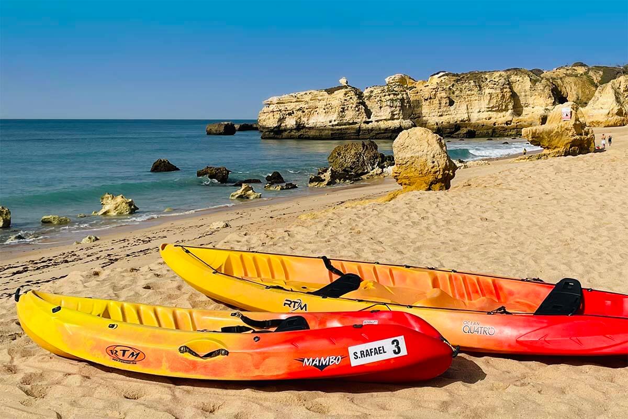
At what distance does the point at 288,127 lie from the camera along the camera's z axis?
188 ft

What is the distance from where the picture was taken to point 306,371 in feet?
10.6

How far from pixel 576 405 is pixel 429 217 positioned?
578 centimetres

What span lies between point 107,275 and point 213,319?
111 inches

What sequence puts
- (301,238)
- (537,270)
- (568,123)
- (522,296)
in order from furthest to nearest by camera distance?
(568,123) → (301,238) → (537,270) → (522,296)

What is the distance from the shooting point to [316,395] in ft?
10.9

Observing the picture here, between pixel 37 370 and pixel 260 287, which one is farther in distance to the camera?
pixel 260 287

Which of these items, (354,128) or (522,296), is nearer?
(522,296)

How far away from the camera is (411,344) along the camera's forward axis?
3.26 metres

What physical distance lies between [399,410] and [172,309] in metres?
2.08

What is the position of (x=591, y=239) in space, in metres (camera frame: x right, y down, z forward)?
(3.93, 0.43, 7.09)

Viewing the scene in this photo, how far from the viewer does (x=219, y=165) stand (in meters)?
29.6

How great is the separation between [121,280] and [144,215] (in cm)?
832

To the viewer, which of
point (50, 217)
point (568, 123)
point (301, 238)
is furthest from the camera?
point (568, 123)

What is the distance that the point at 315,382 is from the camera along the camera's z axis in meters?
3.50

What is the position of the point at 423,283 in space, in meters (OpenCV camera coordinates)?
(1.10, 0.74, 5.07)

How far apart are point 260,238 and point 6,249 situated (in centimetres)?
582

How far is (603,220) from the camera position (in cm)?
798

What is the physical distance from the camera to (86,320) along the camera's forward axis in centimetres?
378

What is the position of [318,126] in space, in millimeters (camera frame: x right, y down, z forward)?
(490, -9136, 55125)

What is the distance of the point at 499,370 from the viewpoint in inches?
149

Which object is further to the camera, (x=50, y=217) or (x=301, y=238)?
(x=50, y=217)

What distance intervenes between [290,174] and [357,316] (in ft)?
68.8
